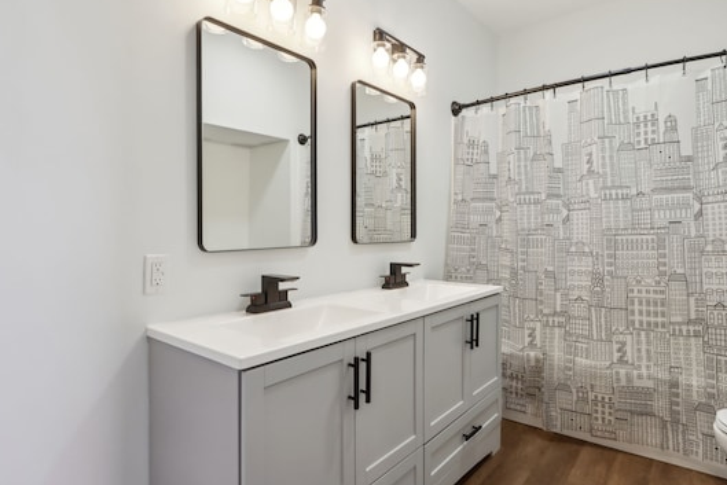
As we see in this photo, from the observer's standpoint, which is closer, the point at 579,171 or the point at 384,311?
the point at 384,311

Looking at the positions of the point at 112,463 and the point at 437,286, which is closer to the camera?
the point at 112,463

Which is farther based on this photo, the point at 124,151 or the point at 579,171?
the point at 579,171

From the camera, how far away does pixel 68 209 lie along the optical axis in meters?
1.18

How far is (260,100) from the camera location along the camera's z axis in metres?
1.62

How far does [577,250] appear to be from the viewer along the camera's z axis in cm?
220

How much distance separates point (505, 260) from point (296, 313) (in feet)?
4.65

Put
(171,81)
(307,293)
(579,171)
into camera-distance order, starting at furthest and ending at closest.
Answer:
(579,171)
(307,293)
(171,81)

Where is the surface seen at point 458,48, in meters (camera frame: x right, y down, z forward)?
(0.64, -1.30, 2.69)

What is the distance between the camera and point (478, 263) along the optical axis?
2.56m

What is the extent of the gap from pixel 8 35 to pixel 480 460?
240cm

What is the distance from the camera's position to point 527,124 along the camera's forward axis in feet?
7.76

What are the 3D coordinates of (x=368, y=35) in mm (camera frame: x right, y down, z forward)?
(31, -1057, 2057)

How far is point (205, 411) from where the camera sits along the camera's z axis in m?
1.11

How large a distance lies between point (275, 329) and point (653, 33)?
2857 millimetres

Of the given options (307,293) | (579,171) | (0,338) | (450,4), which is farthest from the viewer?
(450,4)

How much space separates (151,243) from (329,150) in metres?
0.86

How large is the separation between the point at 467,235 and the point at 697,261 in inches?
46.2

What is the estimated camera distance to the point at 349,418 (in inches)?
51.3

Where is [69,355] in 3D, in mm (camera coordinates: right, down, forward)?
(-813, 311, 1197)

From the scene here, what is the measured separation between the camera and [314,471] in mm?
1199

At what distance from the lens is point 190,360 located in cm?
117

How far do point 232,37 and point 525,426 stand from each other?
8.39 ft
